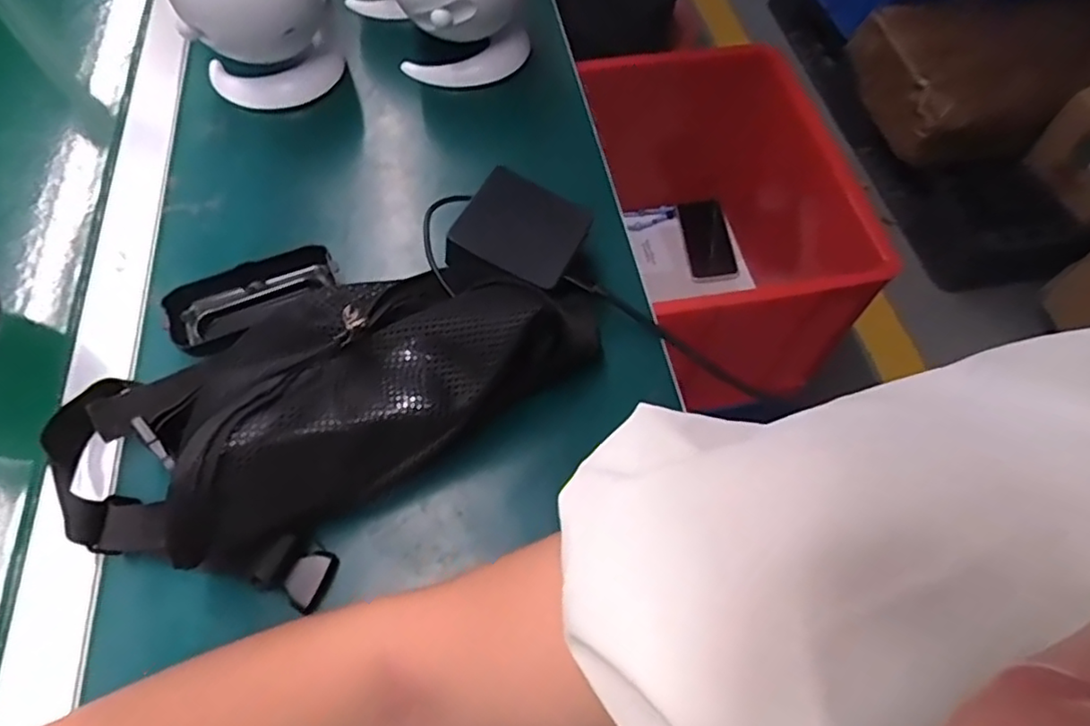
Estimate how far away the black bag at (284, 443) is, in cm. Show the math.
Edges: (68, 539), (596, 315)
Actual size ≈ 33.5 cm
Size in pixels = √((596 − 68)² + (539 − 315)²) = 574 px
Focal length ≈ 630 px
Distance = focal length × actual size / size in pixels = 630 × 33.5 / 574 = 36.8 cm
